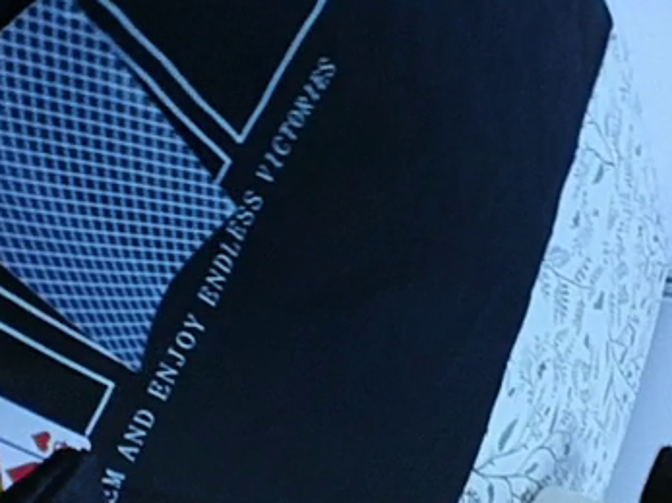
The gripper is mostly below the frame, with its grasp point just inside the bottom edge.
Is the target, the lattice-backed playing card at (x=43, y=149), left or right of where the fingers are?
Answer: Going by the photo, left.
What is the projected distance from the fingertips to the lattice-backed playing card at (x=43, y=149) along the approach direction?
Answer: Something like 7.4 cm.
